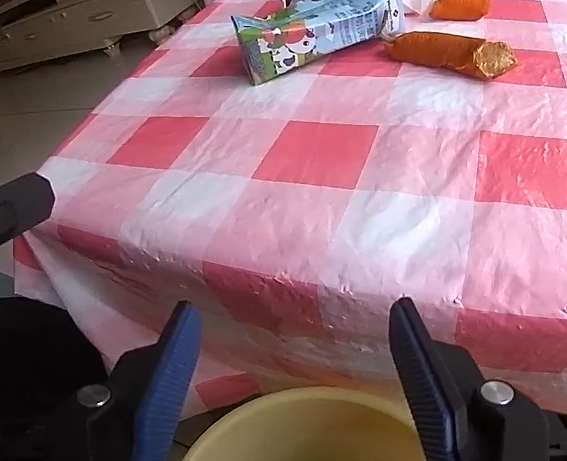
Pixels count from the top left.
**how far away is point (375, 134) from point (557, 49)
A. 9.4 inches B. 6.4 inches C. 13.8 inches**
B. 6.4 inches

**Distance of point (557, 49) from the lens?
A. 9.8 inches B. 21.3 inches**
A. 9.8 inches

**Depth estimate for point (6, 85), please.
A. 78.5 inches B. 53.0 inches**
A. 78.5 inches

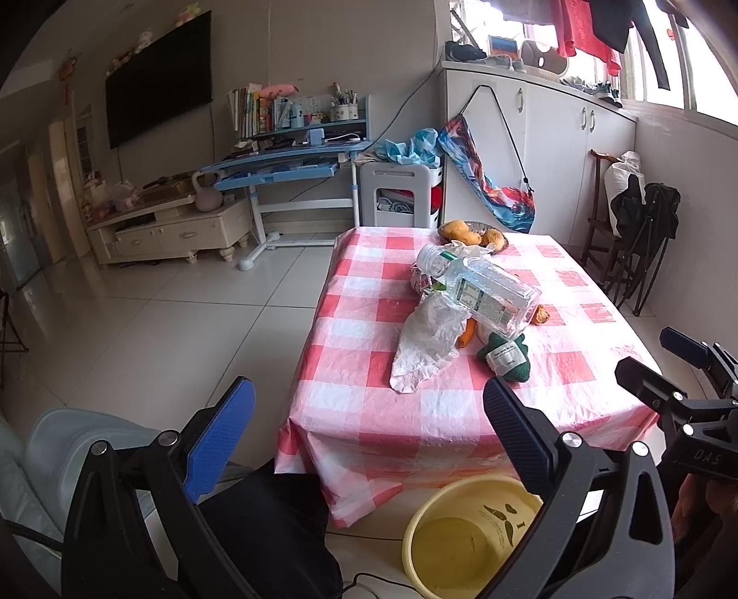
**how far away is point (403, 396) from point (511, 266)
A. 14.0 inches B. 20.1 inches**
A. 14.0 inches

**Distance of point (199, 222) from the lens?
A. 53.3 inches B. 111.6 inches**
A. 53.3 inches

**Depth estimate for point (479, 192), please.
A. 123.7 inches B. 199.2 inches C. 76.9 inches D. 47.8 inches**
D. 47.8 inches

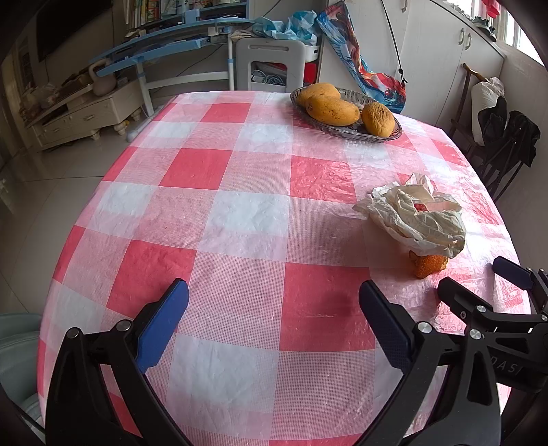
**how far away is point (221, 148) from point (347, 223)
A. 3.2 inches B. 5.3 inches**
B. 5.3 inches

**Distance of point (104, 214) from the lens?
A. 5.4 inches B. 2.8 inches**
A. 5.4 inches

**Depth estimate for point (221, 148), please.
A. 14.9 inches B. 2.0 inches C. 3.9 inches D. 7.6 inches**
D. 7.6 inches

